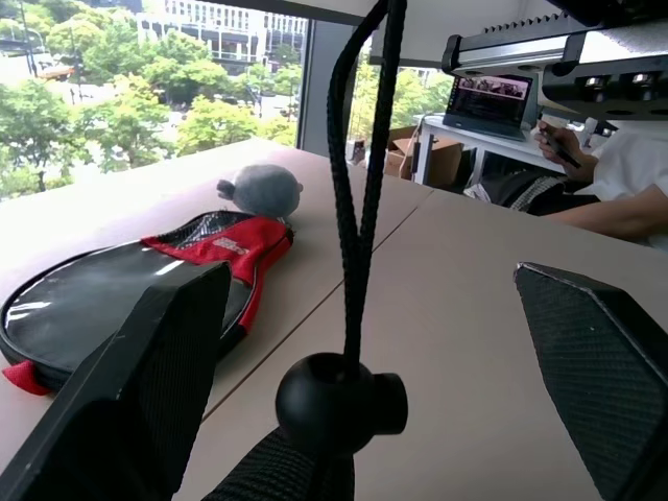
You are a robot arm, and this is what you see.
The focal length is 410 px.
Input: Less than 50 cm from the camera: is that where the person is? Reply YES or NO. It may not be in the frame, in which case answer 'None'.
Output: NO.
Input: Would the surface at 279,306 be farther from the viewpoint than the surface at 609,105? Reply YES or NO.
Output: YES.
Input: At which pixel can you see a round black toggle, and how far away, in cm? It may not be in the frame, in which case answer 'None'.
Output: 334,402, 9 cm
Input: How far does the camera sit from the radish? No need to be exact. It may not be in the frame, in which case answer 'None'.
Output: None
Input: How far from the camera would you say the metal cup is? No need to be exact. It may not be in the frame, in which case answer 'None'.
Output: None
